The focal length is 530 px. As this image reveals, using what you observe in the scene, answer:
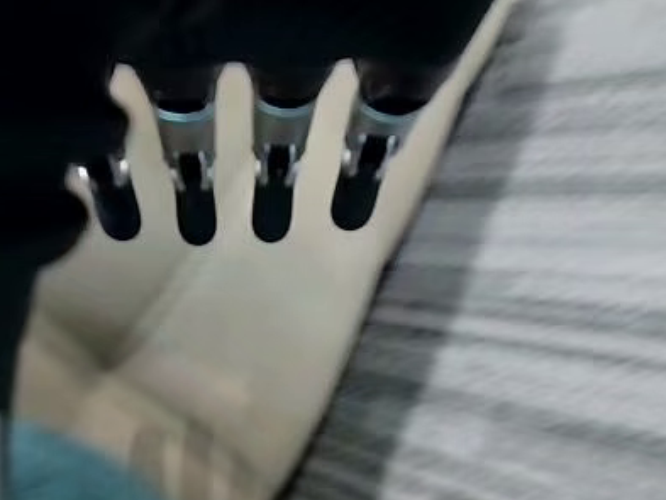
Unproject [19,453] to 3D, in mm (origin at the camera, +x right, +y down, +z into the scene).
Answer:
(-73, 47, 112)

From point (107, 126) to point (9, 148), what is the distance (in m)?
0.012

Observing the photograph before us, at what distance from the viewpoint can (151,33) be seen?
60 millimetres

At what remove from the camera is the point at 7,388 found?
6.0 centimetres

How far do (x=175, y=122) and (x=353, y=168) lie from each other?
1.96 inches

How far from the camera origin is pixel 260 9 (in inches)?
2.81

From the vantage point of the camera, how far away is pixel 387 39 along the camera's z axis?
8.2cm

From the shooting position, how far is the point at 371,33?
0.264ft

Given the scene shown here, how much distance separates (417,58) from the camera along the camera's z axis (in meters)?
0.087

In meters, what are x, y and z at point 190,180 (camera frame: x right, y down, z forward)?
(-0.043, -0.021, 0.160)

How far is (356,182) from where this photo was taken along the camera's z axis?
0.160 metres

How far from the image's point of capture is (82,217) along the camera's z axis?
6.0cm

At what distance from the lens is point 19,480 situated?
10.6 centimetres

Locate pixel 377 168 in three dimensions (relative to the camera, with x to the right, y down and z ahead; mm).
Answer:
(11, -22, 156)
